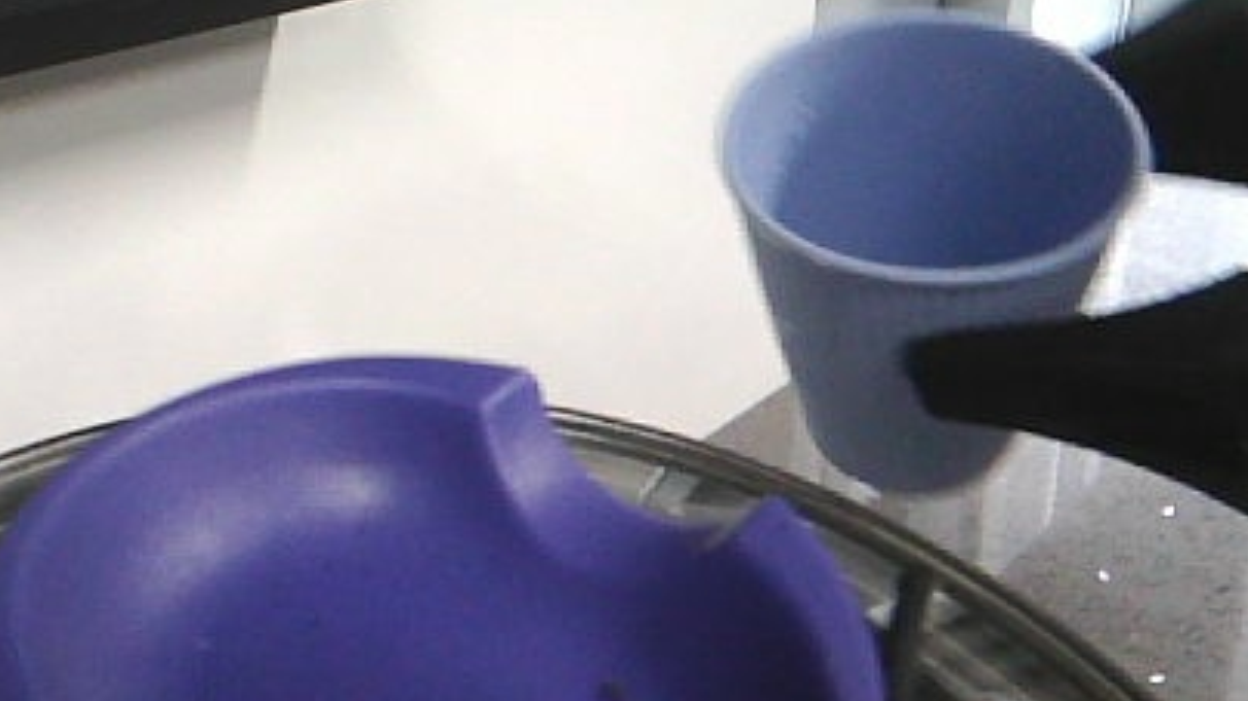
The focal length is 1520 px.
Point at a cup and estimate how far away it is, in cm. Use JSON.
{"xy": [931, 171], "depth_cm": 37.1}
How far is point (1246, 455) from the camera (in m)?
0.31
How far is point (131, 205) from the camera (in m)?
0.49
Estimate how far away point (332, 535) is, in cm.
12.5
